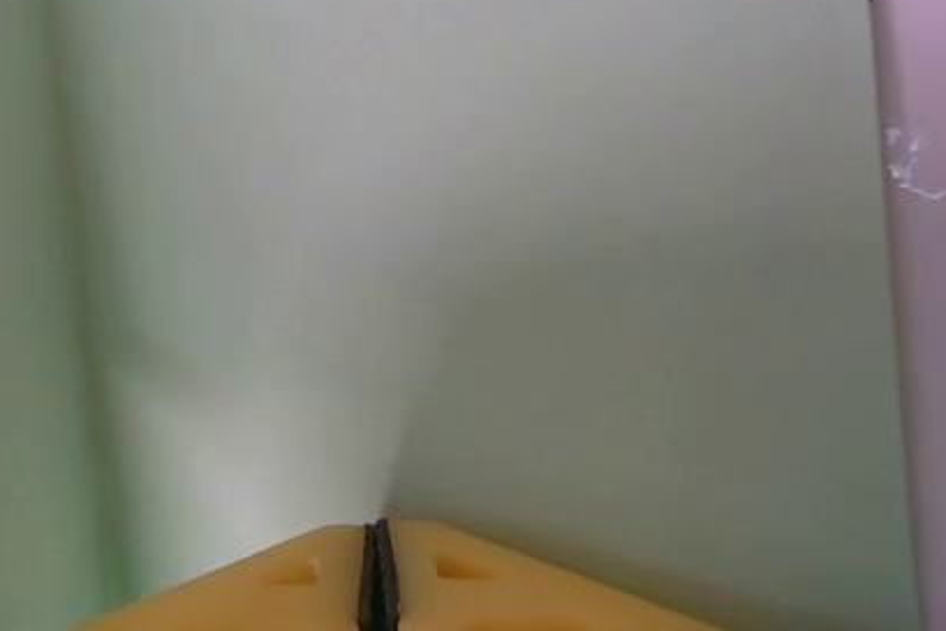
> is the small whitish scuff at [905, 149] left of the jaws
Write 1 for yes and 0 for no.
0
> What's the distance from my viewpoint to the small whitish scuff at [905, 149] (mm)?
approx. 64 millimeters
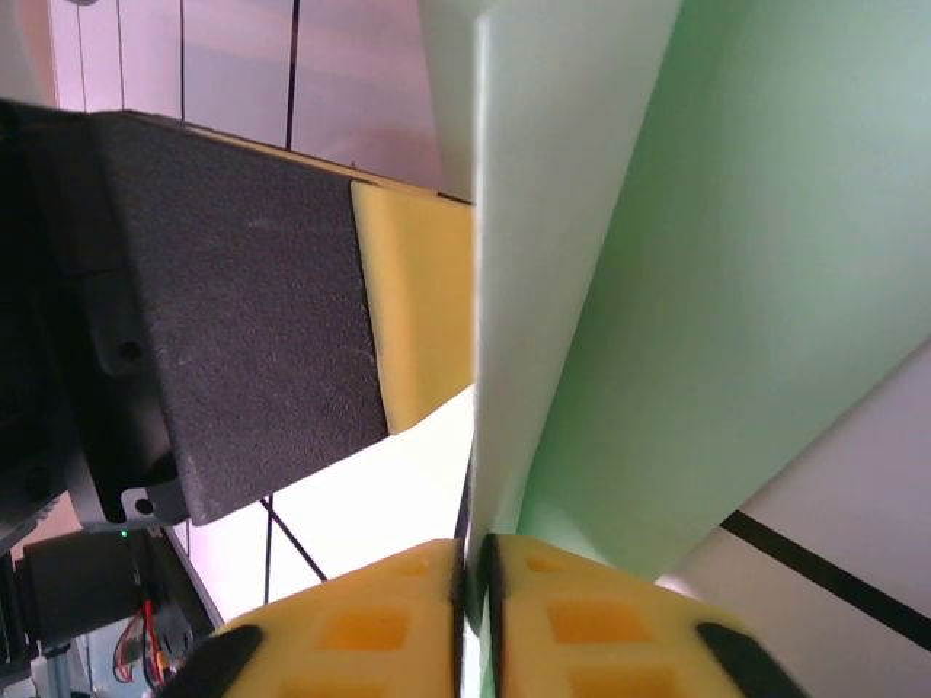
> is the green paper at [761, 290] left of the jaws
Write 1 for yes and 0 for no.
0
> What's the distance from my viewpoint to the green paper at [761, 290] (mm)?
approx. 80 millimeters
